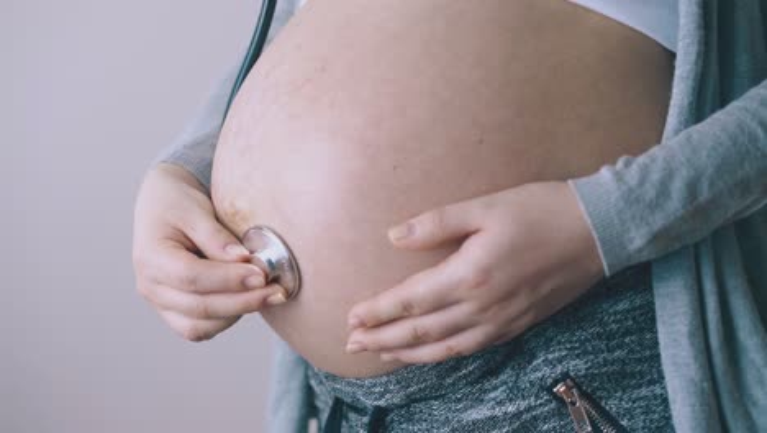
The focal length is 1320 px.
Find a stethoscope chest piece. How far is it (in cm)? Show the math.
Location: (274, 258)
Opposite edges: (249, 228), (297, 292)
Size in pixels = sqrt((297 - 249)^2 + (292 - 228)^2) = 80 px
True size ≈ 4.5 cm
Distance from the camera = focal length * true size / size in pixels = 1320 * 4.5 / 80 = 74.2 cm
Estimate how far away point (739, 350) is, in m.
0.737
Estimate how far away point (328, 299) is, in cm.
74.0
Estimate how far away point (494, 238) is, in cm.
67.7
